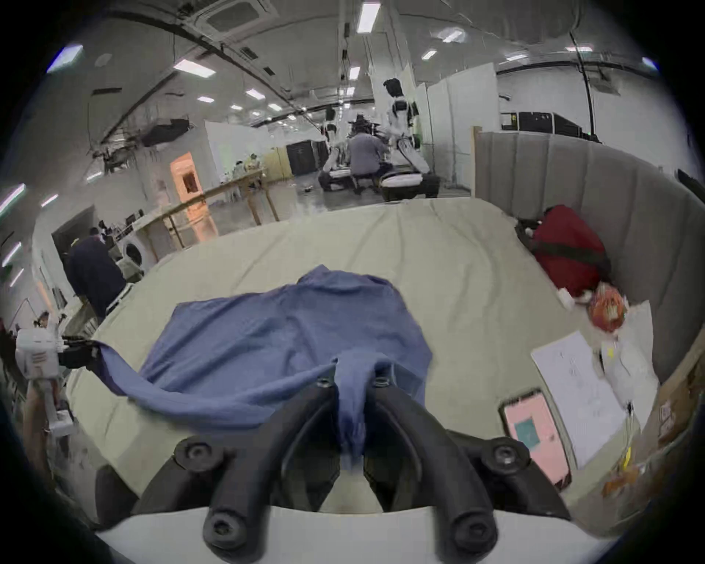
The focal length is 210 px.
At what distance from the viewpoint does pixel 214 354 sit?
34.4cm

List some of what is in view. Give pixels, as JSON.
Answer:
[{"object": "phone", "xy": [537, 433]}]

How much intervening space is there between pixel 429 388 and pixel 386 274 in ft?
0.931

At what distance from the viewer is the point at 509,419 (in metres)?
0.182

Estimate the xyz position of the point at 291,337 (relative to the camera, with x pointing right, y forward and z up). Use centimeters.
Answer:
(-11.3, 36.7, -10.1)

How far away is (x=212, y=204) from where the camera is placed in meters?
5.723

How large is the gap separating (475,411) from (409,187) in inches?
91.09

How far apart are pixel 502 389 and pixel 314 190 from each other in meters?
4.468

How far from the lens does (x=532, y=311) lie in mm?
308

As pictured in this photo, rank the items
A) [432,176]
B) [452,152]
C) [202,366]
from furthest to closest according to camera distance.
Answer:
[452,152]
[432,176]
[202,366]

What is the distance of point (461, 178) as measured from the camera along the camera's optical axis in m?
2.567

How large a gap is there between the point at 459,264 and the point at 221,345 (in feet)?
1.871

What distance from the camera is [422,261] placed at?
503 mm

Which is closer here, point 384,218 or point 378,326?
point 378,326

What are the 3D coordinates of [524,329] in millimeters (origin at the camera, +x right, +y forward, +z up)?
(306, 284, -84)

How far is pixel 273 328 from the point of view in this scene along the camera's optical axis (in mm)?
389

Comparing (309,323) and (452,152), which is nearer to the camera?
(309,323)

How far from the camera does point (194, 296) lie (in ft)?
1.817
